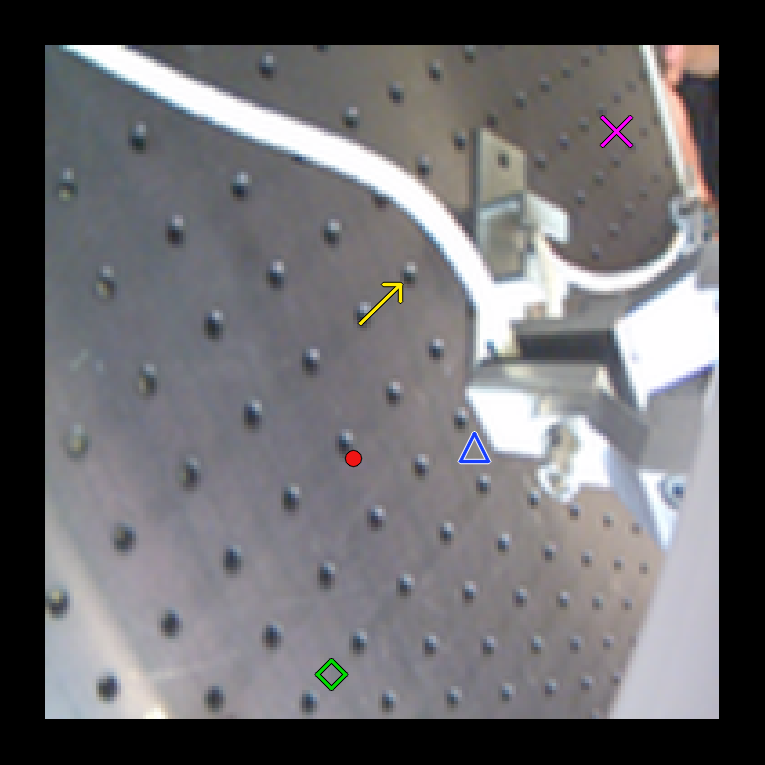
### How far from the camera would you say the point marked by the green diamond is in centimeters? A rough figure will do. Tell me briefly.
About 19 cm from the camera.

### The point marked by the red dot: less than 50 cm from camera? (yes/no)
Yes

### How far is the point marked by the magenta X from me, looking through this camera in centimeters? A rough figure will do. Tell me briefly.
It's about 31 cm away.

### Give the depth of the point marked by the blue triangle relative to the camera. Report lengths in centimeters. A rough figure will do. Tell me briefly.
The point marked by the blue triangle sits about 23 cm away.

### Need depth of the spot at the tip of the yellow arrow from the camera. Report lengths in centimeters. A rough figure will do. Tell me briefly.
That's 21 cm.

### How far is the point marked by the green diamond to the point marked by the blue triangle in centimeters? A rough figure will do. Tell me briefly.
approx 9 cm

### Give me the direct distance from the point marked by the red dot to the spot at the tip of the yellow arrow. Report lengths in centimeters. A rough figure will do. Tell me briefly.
It comes to 5 cm.

